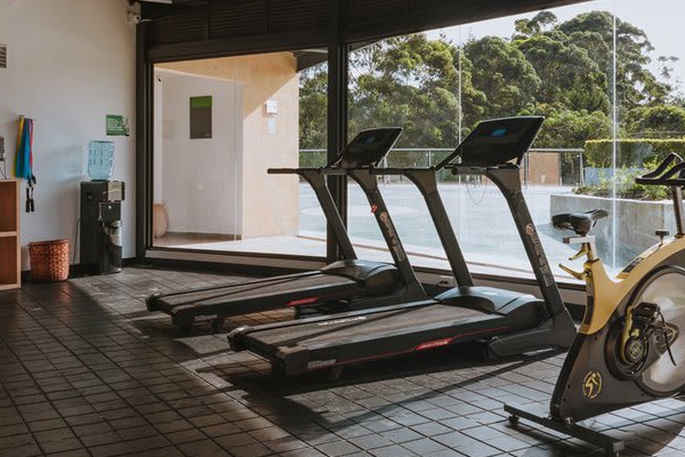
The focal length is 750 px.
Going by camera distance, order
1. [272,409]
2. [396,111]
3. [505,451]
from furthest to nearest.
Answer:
[396,111] > [272,409] > [505,451]

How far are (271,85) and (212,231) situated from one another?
1.85m

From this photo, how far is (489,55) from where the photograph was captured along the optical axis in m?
6.40

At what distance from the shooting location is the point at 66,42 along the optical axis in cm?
833

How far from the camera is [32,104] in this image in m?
8.05

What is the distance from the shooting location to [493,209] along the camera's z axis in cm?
647

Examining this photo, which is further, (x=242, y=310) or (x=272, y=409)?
(x=242, y=310)

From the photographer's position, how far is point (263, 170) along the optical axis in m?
8.47

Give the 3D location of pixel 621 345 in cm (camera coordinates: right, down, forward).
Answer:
(125, 52, 331)

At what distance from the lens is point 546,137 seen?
20.2ft

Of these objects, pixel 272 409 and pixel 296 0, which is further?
pixel 296 0

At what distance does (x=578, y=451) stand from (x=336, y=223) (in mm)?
3410

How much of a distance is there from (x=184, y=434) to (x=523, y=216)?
244 cm

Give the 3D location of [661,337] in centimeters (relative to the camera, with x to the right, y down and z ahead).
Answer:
(149, 51, 345)

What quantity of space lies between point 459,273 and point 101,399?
98.5 inches

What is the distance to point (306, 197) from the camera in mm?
8040

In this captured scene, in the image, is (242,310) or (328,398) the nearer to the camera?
(328,398)

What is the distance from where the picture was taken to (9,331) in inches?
217

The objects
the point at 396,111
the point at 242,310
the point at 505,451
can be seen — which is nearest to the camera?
the point at 505,451

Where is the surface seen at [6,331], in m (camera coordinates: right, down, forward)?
(-2.44, 0.75, 5.50)

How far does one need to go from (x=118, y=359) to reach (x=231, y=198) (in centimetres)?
407

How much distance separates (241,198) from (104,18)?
104 inches

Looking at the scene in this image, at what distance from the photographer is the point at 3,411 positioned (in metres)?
3.74
